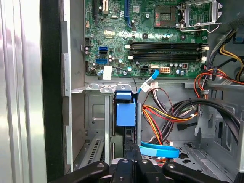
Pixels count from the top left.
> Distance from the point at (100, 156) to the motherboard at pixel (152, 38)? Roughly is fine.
24 cm
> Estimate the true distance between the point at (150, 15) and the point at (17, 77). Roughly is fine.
31 cm
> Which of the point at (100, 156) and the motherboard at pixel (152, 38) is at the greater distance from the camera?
the motherboard at pixel (152, 38)
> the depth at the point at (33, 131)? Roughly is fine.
34 cm
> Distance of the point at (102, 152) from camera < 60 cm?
yes
